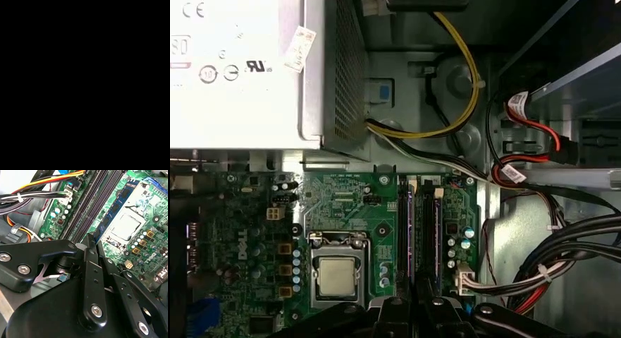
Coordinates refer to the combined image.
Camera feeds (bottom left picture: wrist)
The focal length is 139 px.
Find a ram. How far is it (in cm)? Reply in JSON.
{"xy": [115, 210], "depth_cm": 15.3}
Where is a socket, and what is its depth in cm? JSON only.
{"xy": [125, 226], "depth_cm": 22.3}
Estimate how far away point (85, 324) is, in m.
0.062
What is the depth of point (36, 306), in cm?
6.2
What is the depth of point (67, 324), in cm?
6.1
